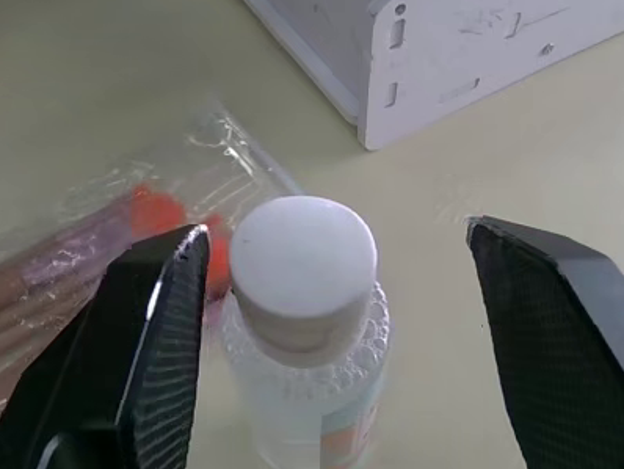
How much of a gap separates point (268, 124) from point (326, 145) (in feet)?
0.09

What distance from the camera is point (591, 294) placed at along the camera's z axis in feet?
0.23

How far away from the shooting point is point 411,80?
0.22 metres

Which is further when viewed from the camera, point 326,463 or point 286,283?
point 326,463

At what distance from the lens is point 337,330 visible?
0.10 metres

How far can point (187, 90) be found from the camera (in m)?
0.26

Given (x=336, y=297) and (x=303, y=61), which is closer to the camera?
(x=336, y=297)

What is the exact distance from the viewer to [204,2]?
0.978ft

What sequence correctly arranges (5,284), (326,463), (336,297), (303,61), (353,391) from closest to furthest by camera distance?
(336,297) → (353,391) → (326,463) → (5,284) → (303,61)

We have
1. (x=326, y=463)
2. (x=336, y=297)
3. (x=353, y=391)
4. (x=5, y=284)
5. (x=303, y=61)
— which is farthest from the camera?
(x=303, y=61)

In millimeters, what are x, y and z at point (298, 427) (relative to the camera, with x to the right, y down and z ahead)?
(-3, 39, 129)

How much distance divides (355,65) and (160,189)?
0.282ft

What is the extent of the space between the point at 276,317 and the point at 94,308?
0.090ft

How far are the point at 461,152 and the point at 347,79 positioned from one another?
0.176ft

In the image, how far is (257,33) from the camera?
0.932ft

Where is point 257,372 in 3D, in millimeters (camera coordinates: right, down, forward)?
(-10, 25, 116)

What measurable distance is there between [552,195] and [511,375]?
150 mm

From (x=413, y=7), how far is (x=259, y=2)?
9.9 centimetres

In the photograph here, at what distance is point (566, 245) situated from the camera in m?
0.08

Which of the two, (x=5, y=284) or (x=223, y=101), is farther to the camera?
(x=223, y=101)

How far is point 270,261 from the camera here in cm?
9.6

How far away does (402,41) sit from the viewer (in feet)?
0.66

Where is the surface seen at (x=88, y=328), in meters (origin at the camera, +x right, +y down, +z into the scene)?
(-0.026, 0.011, 0.070)
